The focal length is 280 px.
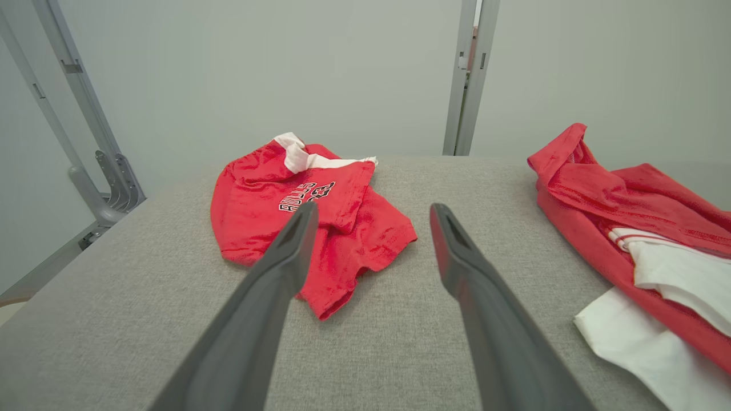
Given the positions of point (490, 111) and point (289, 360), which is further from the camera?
point (490, 111)

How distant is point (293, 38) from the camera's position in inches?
25.71

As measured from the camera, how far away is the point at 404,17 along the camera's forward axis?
0.620m

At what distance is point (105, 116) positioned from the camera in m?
0.778

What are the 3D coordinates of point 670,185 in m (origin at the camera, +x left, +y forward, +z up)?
(-0.293, 0.255, 0.010)

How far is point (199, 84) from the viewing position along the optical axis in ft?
2.364

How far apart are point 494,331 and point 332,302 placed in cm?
15.5

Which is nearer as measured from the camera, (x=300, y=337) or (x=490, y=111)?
(x=300, y=337)

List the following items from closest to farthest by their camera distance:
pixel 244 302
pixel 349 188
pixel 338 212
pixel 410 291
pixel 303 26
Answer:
pixel 244 302
pixel 410 291
pixel 338 212
pixel 349 188
pixel 303 26

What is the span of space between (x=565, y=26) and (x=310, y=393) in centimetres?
82.9

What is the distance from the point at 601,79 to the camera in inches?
26.06

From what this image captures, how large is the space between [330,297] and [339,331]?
0.026 meters

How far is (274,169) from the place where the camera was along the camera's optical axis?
0.355 m

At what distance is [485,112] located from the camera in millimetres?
725

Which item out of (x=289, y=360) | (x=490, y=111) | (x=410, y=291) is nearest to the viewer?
(x=289, y=360)

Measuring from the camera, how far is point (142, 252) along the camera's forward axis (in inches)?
11.17

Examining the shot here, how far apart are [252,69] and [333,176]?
0.514 m

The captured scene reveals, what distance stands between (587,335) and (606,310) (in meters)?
0.037

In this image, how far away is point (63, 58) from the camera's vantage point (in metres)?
0.692

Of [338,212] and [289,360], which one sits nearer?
[289,360]

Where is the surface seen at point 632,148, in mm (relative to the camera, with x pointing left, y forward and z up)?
(-742, 747, 130)

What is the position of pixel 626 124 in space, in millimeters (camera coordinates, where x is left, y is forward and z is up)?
(-692, 713, 189)

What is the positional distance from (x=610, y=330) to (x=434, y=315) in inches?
4.96
